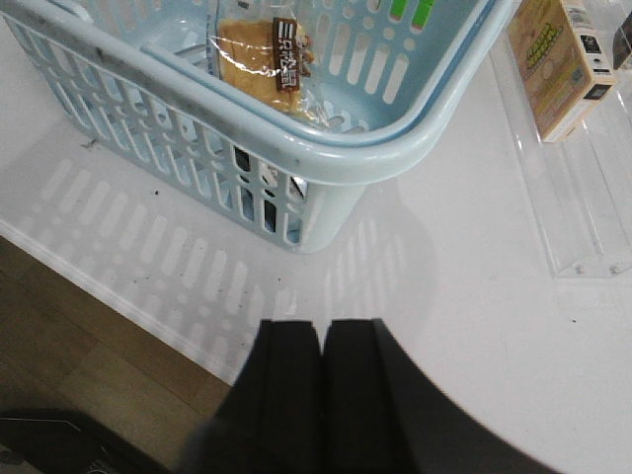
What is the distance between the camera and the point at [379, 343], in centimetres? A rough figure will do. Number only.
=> 10
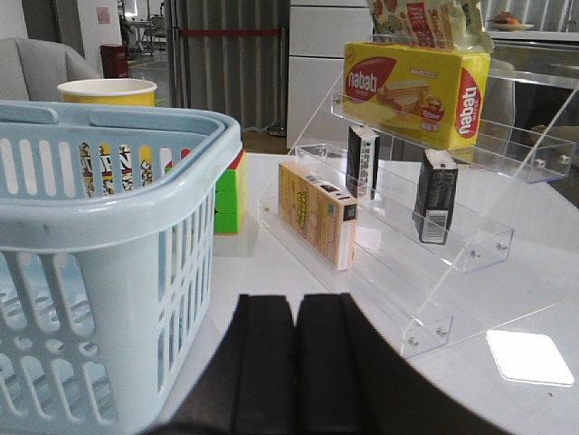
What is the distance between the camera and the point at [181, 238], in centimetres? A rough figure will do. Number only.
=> 30
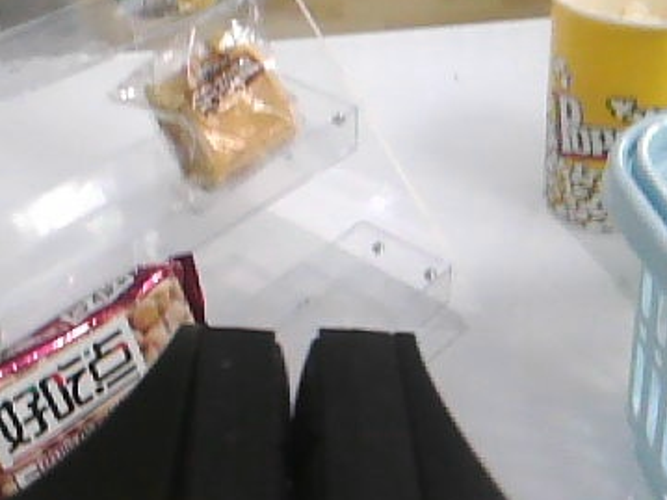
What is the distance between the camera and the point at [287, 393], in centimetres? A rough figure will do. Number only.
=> 10
